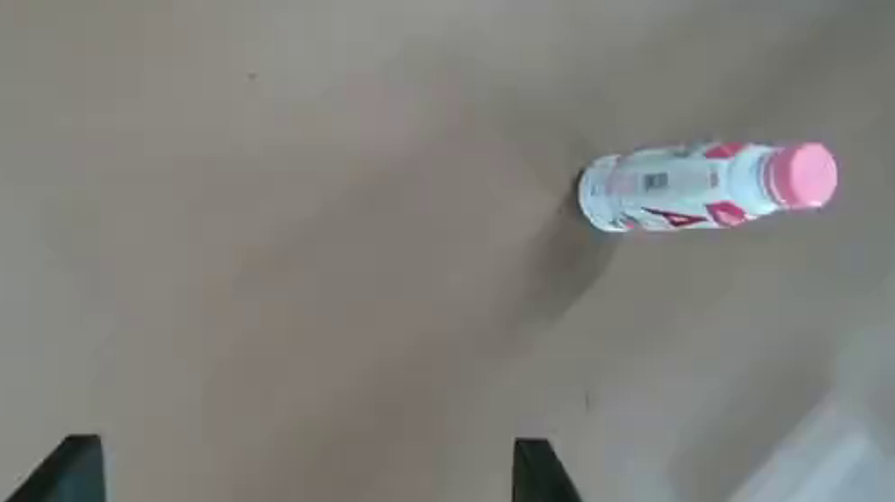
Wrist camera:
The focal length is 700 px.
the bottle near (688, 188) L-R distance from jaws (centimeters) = right by 24.3
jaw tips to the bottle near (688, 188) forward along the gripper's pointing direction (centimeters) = 34.7
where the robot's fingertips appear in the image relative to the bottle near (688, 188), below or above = below
